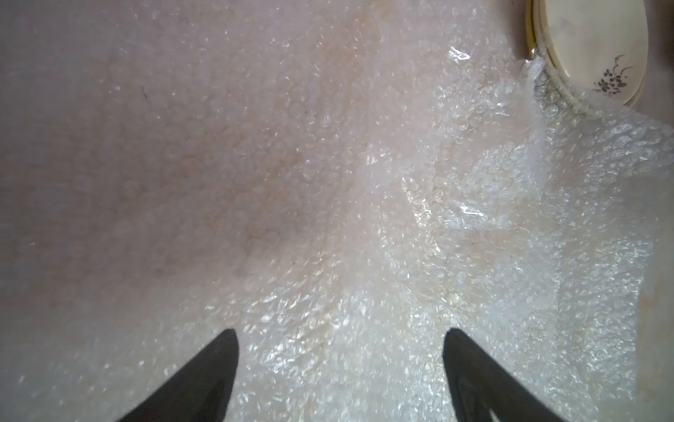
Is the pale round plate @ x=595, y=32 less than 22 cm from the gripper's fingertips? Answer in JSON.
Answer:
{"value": false}
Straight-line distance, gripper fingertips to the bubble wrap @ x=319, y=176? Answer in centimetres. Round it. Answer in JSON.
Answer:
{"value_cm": 10}
